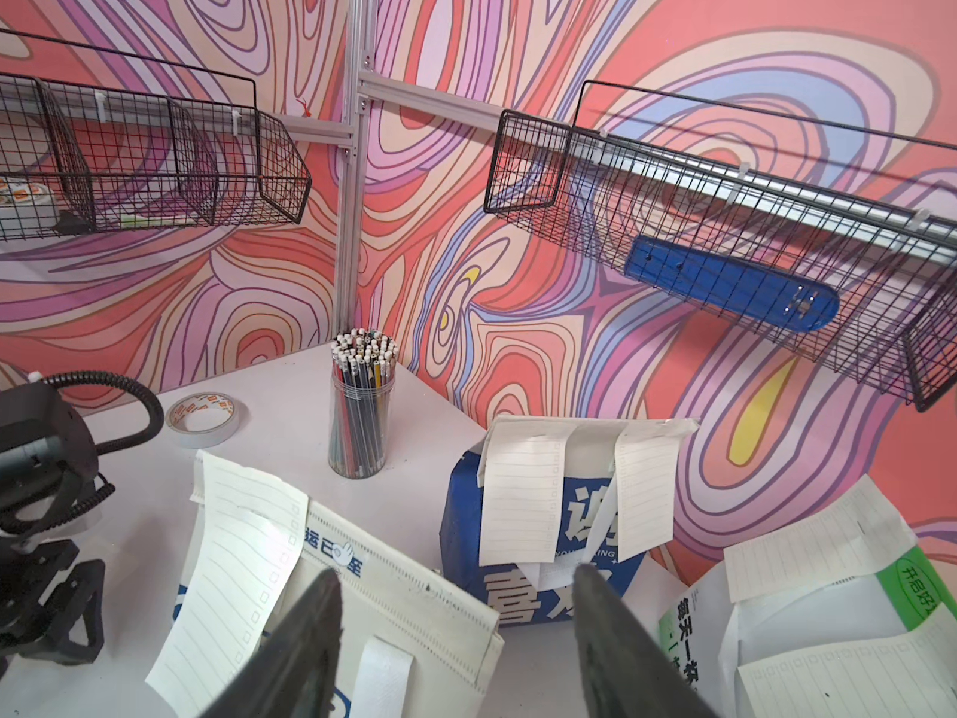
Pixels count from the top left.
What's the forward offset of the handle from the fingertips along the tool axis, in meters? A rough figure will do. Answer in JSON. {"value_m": 0.05}
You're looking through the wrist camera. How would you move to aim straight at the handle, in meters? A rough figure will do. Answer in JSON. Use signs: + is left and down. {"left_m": 0.04, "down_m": 0.14}
